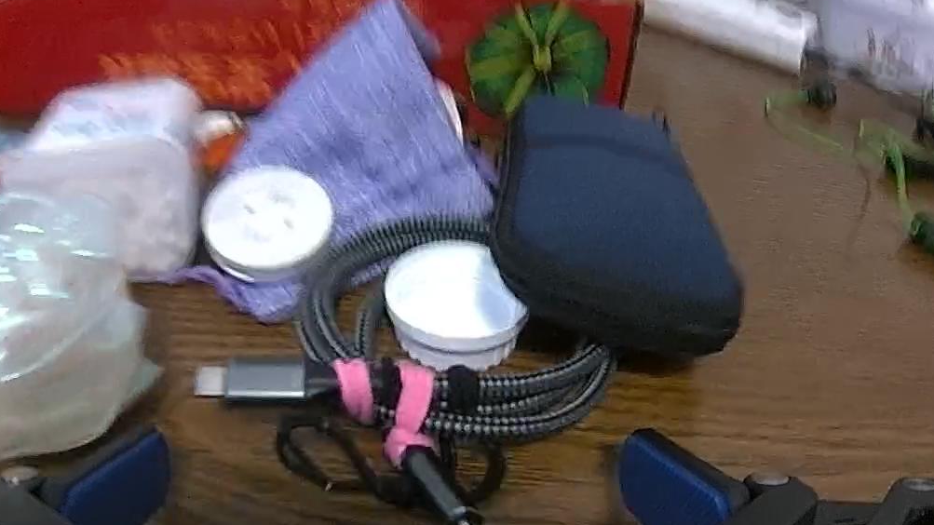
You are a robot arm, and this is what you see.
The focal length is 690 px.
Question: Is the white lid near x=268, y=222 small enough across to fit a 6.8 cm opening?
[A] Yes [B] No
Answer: A

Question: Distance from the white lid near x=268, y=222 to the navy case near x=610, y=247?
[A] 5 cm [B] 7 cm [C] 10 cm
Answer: C

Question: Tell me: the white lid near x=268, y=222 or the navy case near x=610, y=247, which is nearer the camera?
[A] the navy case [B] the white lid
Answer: A

